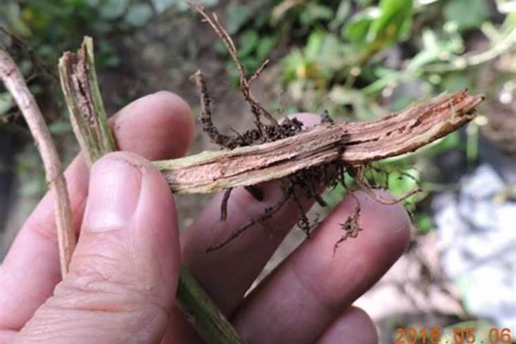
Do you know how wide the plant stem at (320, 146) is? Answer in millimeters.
8 millimeters wide.

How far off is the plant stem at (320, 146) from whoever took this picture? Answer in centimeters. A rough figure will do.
About 19 centimeters.

